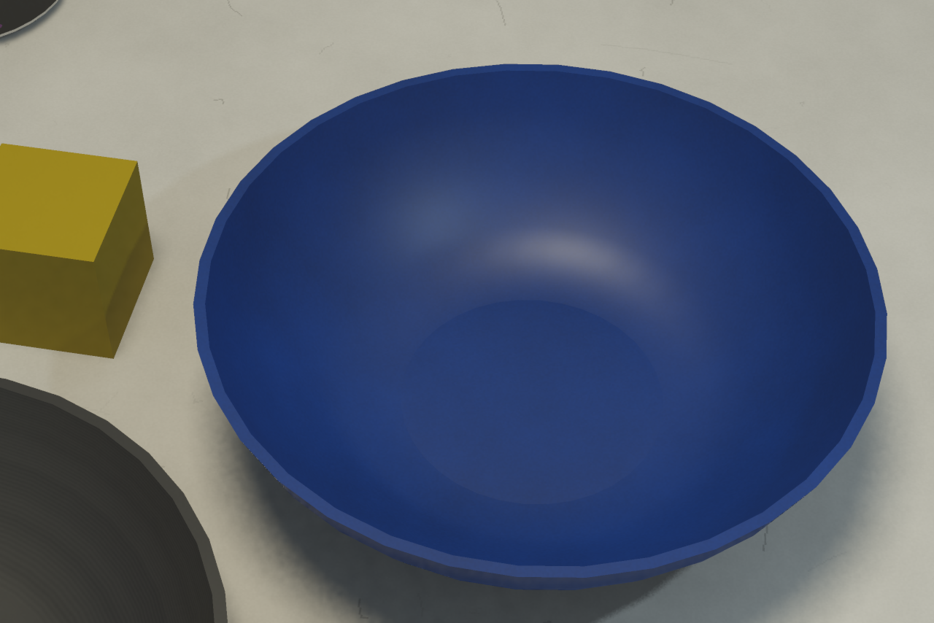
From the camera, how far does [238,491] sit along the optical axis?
0.45 metres

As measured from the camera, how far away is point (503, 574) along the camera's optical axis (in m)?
0.38

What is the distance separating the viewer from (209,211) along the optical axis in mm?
524

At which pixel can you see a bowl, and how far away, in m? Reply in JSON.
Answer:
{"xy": [540, 324], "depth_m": 0.490}

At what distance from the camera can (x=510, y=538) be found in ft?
1.44

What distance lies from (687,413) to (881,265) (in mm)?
89

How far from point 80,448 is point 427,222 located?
127 millimetres

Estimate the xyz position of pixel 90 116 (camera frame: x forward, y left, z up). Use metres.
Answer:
(0.552, 0.121, 0.063)

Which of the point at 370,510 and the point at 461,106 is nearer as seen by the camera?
the point at 370,510

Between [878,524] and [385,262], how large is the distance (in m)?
0.16

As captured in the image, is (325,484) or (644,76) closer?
(325,484)

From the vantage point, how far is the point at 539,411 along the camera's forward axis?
0.47 meters

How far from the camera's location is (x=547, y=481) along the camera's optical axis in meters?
0.45

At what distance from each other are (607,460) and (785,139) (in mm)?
148

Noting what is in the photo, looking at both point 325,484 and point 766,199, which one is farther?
point 766,199

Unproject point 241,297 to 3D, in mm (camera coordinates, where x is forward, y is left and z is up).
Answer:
(454, 60, 4)

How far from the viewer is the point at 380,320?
1.597ft

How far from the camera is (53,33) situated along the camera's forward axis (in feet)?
1.90
